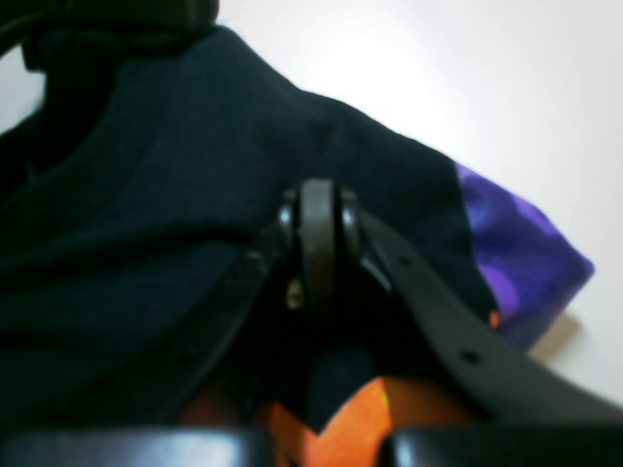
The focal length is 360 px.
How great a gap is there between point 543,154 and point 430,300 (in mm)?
98

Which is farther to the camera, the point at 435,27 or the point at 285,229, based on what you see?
the point at 435,27

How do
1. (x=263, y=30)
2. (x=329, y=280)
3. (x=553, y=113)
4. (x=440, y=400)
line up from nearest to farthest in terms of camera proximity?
(x=440, y=400), (x=329, y=280), (x=553, y=113), (x=263, y=30)

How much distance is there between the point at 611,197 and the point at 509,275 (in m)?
0.050

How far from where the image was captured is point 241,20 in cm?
19.6

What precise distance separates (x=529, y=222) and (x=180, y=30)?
15.9 cm

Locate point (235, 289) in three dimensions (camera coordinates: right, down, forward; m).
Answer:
(-0.016, 0.012, 0.076)

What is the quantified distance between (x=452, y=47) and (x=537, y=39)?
34 millimetres

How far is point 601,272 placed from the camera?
11.4 cm

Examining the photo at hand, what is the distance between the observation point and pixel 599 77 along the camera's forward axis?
0.131 meters

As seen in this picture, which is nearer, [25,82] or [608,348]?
[608,348]

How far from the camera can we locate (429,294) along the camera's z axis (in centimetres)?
7.0

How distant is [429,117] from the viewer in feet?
0.486

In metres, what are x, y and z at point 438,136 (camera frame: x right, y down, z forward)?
(0.053, -0.040, 0.145)

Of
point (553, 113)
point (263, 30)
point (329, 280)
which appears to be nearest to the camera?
point (329, 280)

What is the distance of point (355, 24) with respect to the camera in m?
0.173

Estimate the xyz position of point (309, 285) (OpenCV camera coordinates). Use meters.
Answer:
(0.000, 0.014, 0.097)

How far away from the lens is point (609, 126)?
125 millimetres

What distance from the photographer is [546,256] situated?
0.110 meters

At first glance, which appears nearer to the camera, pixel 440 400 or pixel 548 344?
pixel 440 400

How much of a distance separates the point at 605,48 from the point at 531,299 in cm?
10.8

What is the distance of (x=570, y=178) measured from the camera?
0.124 m

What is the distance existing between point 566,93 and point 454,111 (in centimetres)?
4.2
